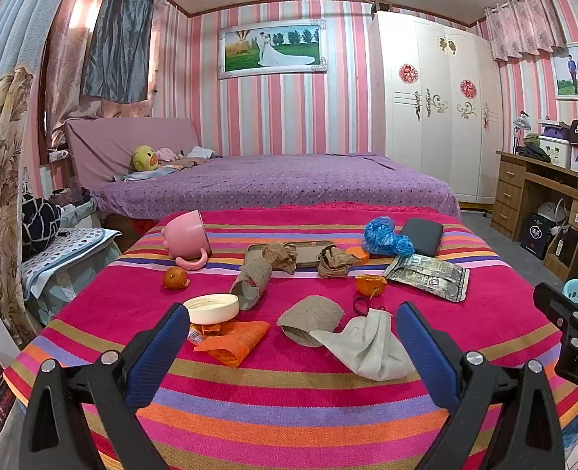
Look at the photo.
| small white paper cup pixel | no small white paper cup in this image |
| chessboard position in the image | not in frame |
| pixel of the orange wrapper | (x=234, y=341) |
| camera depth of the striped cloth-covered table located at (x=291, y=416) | 6 inches |
